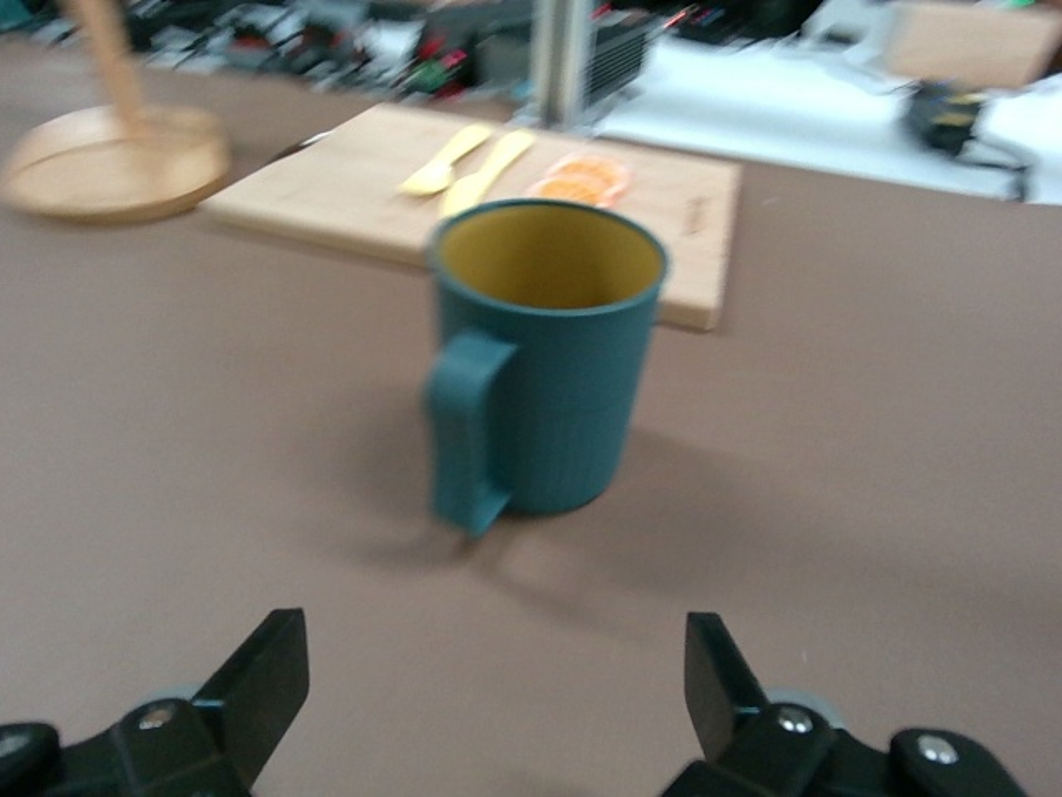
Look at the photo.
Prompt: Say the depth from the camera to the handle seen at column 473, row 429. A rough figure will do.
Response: About 20 cm

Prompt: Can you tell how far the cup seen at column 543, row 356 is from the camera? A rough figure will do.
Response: About 20 cm

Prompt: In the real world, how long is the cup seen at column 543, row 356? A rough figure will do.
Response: About 12 cm

